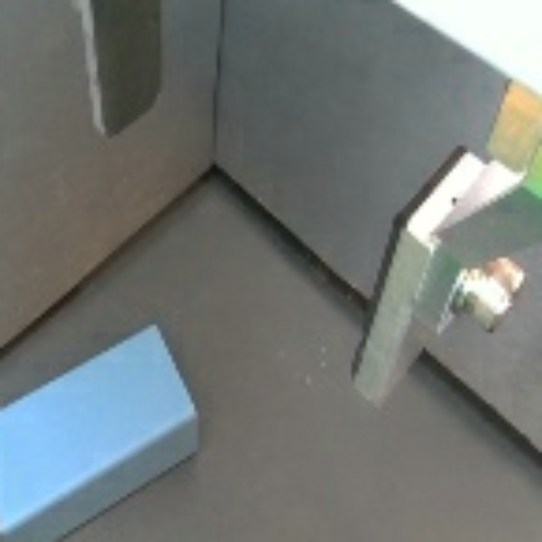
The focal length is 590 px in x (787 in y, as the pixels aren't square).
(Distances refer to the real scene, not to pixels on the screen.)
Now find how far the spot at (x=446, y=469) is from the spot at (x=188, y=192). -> 0.212 metres
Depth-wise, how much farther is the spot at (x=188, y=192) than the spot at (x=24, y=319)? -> 0.081 metres
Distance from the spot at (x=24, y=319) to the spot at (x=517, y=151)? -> 0.290 metres
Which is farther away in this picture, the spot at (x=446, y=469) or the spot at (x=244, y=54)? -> The spot at (x=244, y=54)
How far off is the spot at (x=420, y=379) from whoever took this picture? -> 0.347 metres
